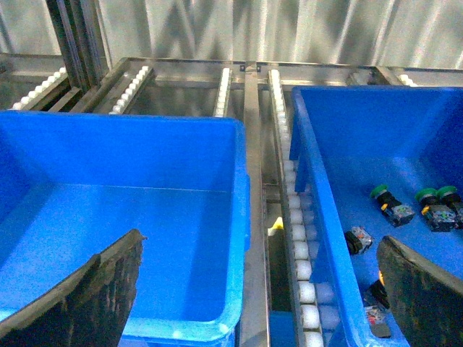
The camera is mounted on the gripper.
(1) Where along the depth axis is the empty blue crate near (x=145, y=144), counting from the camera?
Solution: 19.6 inches.
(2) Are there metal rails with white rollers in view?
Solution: yes
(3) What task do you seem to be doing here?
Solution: moving items between bins
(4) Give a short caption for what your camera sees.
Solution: Two blue bins on a roller rack
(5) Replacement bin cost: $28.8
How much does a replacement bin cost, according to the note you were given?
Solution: A replacement bin costs $28.8.
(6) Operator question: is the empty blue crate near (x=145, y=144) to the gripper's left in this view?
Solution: Yes.
